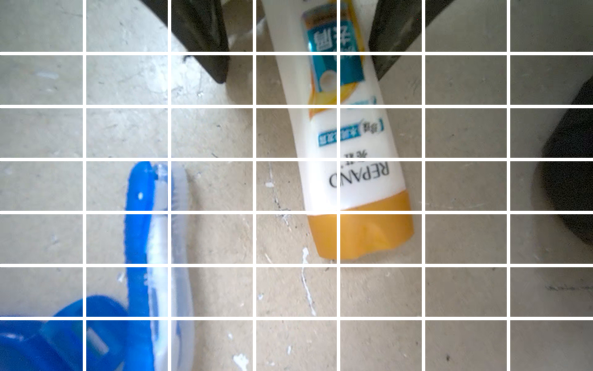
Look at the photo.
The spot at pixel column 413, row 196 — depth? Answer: 0.103 m.
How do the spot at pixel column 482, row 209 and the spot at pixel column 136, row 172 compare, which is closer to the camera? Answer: The spot at pixel column 136, row 172.
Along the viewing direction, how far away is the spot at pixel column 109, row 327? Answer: 0.092 m.
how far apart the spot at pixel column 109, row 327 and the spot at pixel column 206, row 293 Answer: 0.043 m.
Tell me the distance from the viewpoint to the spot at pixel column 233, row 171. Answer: 0.098 m.
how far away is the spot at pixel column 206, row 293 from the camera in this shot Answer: 0.097 m.
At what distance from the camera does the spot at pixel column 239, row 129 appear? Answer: 0.099 m.
